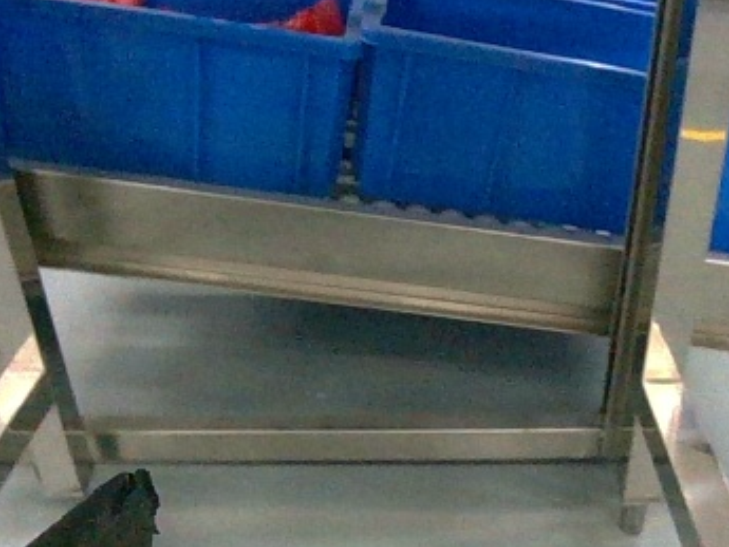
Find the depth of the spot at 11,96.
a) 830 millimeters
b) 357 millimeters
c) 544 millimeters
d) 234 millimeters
a)
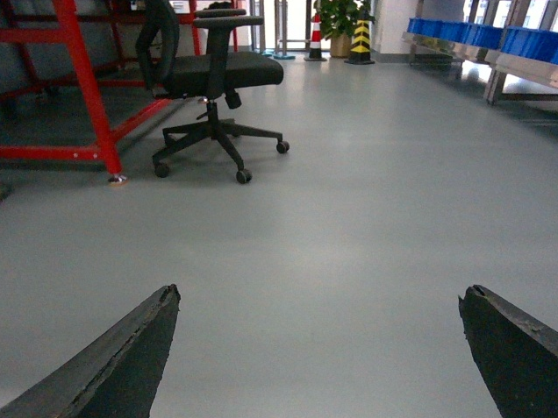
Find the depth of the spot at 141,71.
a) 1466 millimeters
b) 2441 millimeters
a)
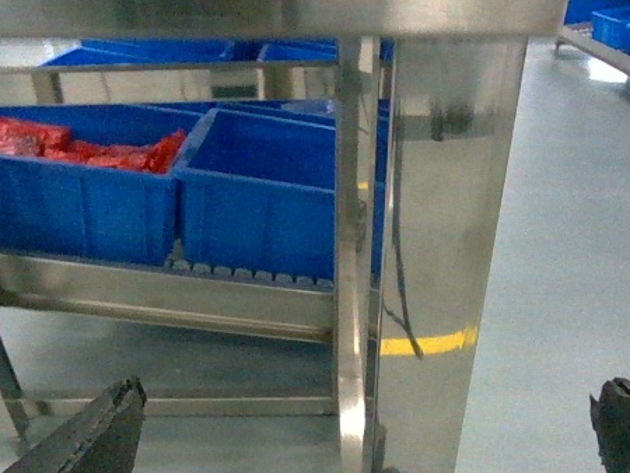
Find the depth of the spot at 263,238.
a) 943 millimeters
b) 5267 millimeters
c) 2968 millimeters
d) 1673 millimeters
a)
